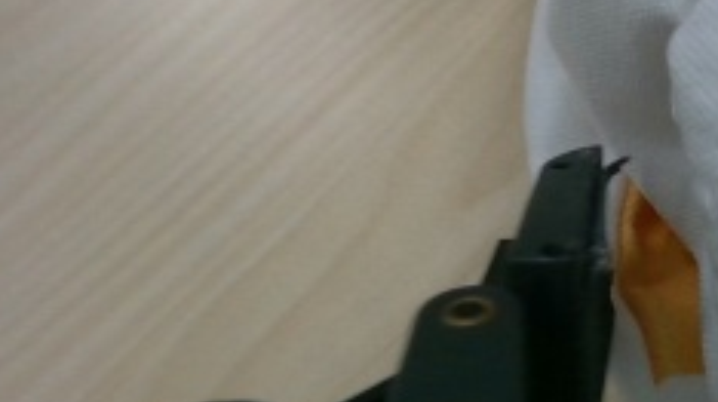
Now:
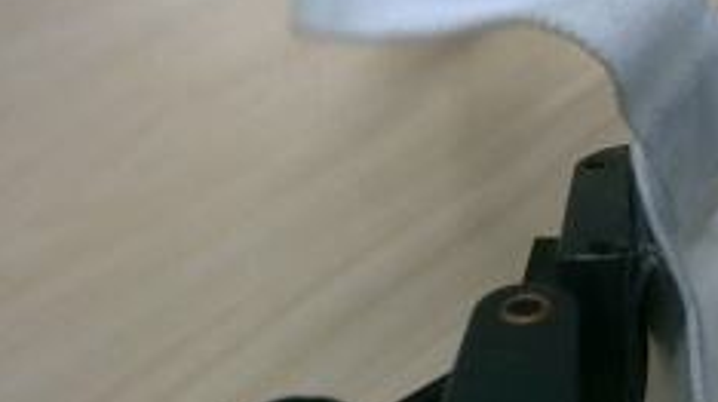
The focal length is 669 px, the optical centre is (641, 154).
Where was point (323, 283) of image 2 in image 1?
out of view
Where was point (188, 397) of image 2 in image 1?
[145, 63]
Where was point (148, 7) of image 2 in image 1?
out of view
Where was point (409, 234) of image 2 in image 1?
out of view
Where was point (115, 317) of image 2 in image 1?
[90, 36]
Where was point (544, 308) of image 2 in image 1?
on the gripper
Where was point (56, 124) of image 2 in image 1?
out of view
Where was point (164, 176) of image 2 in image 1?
out of view
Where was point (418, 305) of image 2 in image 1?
out of view
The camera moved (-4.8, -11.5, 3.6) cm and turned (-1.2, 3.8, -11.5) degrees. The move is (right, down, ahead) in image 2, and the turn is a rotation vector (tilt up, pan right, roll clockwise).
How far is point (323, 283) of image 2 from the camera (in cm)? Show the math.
Same point in image 1: out of view, so can't triangulate
Depth by eye ≈ 16.0 cm
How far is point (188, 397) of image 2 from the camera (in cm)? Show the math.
Same point in image 1: (145, 63)
Lens distortion: small
Corrected for the turn = (145, 63) rotated by (1.2, -3.8, 11.5) degrees = (102, -64)
Disparity in y = -64 - 397 = -461 px
Pixels from centre = -64 - 154 = -218 px
Depth = (focal length × move down - pixels from centre × move ahead) / disparity = (669 × (-11.5) - (-218) × 3.6) / (-461) = (-7693.5 - (-784.8)) / (-461) = -6908.7 / (-461) = 15.0 cm
